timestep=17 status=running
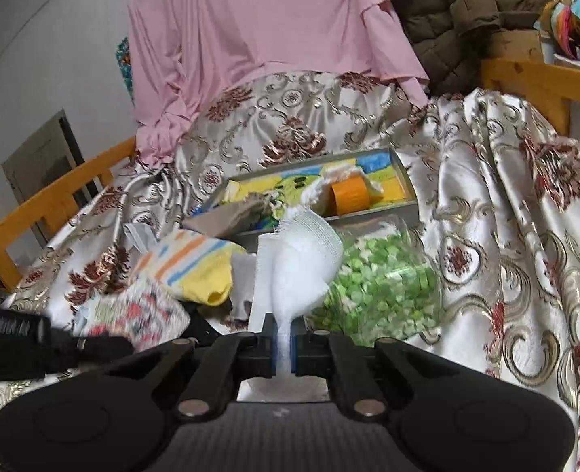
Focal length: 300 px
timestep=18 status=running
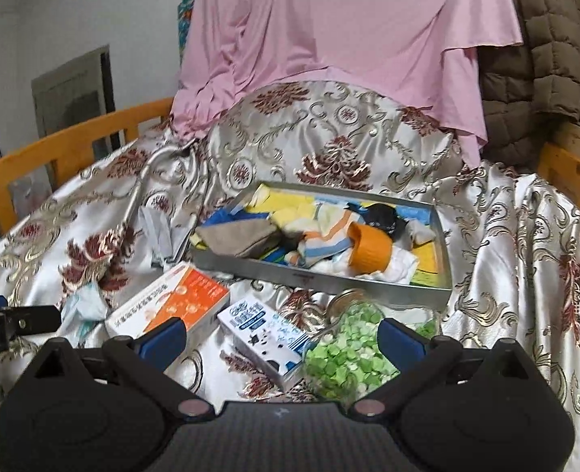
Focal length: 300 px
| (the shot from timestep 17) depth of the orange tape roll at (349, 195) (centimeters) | 34.3 |
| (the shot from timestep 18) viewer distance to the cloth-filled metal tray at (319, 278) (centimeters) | 35.1 |
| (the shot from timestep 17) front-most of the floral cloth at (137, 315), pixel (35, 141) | floral cloth at (137, 315) |
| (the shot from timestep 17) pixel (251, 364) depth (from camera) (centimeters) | 9.2 |
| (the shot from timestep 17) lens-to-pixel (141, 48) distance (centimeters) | 97.7 |
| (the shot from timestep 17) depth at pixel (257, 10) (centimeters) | 88.3 |
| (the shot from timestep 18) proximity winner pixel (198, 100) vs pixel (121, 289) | pixel (121, 289) |
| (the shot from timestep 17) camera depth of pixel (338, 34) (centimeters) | 89.9 |
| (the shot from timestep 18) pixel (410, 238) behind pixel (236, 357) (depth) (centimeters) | 12.0 |
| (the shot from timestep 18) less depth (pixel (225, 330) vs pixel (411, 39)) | pixel (225, 330) |
